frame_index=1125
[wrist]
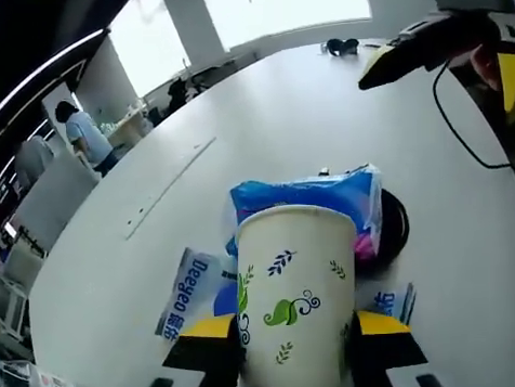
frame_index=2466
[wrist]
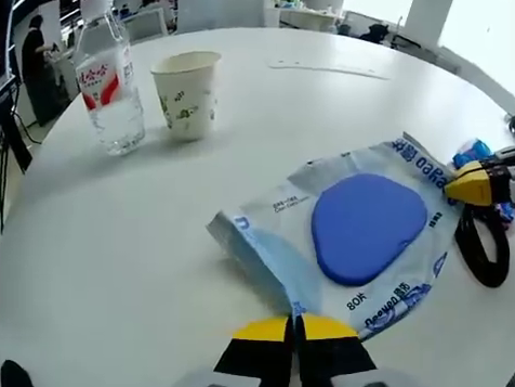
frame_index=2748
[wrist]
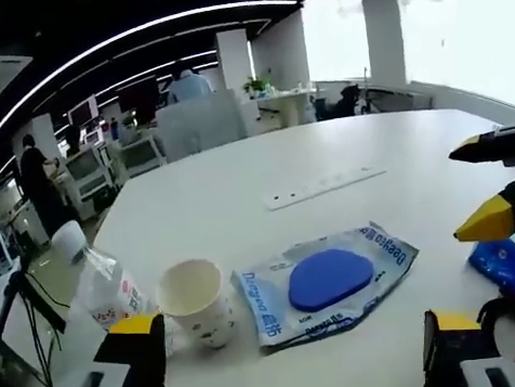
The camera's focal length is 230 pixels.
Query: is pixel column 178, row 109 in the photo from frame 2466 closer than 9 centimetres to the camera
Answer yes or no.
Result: no
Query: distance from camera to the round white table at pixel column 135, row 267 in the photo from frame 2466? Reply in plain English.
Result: As far as I can tell, the round white table at pixel column 135, row 267 in the photo from frame 2466 is 14.2 centimetres from the camera.
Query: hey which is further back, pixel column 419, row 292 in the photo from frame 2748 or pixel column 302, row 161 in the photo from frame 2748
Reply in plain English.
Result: Of pixel column 419, row 292 in the photo from frame 2748 and pixel column 302, row 161 in the photo from frame 2748, the more remote from the camera is pixel column 302, row 161 in the photo from frame 2748.
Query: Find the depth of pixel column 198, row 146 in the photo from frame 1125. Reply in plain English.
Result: Along the camera's viewing axis, pixel column 198, row 146 in the photo from frame 1125 is 53.1 centimetres out.
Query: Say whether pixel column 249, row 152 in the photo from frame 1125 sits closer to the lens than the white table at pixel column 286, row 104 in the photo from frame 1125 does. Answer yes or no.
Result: yes
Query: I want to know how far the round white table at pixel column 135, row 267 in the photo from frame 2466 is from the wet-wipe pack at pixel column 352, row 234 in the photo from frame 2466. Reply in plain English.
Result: The distance from the round white table at pixel column 135, row 267 in the photo from frame 2466 to the wet-wipe pack at pixel column 352, row 234 in the photo from frame 2466 is 15.4 centimetres.
